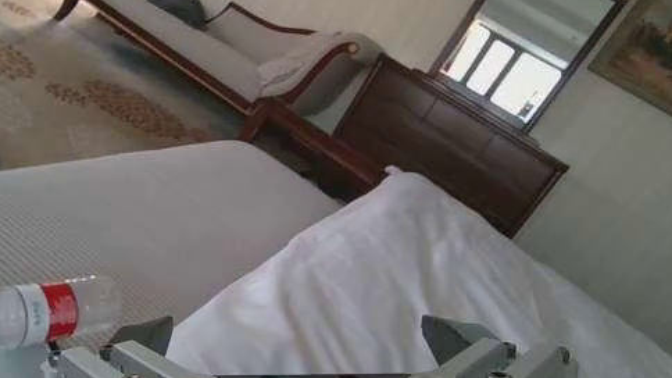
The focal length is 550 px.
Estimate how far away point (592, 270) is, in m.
3.229
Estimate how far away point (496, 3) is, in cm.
316.9
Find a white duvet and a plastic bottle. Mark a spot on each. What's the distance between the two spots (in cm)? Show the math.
White duvet: pixel (336, 305), depth ≈ 63.4 cm
Plastic bottle: pixel (3, 318), depth ≈ 51.9 cm
Difference across the image ≈ 33.2 cm
Depth difference = 63.4 − 51.9 = 11.5 cm
Straight-line distance = √(difference across the image² + depth difference²) = √(33.2² + 11.5²) = 35.1 cm
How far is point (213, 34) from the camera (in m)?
3.738
